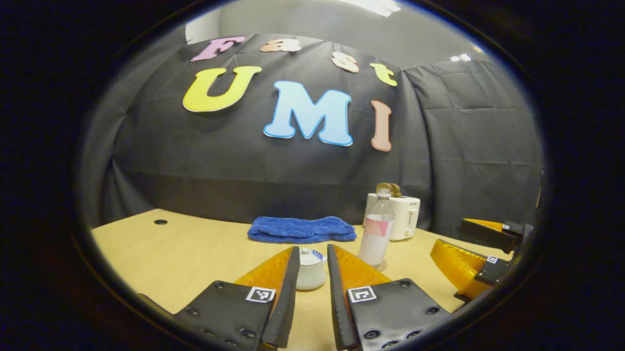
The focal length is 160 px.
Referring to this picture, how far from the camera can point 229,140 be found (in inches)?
21.08

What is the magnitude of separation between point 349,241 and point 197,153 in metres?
0.69

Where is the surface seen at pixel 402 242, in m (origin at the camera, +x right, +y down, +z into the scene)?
(0.319, 0.245, 0.448)

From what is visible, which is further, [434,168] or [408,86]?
[408,86]

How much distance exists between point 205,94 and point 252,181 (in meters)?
0.52

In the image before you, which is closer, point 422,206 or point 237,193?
point 237,193

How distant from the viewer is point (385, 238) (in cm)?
27.8

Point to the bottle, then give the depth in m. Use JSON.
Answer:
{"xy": [375, 231], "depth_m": 0.281}

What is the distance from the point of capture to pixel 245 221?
0.57 metres

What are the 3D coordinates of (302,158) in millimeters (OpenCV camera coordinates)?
(-42, -102, 610)

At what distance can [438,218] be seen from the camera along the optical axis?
0.61 meters

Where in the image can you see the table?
(185, 253)

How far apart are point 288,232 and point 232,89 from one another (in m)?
0.70

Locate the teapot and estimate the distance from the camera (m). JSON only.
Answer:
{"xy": [311, 269], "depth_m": 0.213}

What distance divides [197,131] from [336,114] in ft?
2.03

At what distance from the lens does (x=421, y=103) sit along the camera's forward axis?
0.73 metres

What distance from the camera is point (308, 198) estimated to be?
0.62 m

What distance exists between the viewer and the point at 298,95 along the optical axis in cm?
60.6

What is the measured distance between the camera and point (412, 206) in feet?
1.46

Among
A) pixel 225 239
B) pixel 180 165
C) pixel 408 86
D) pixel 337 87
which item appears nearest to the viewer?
pixel 225 239
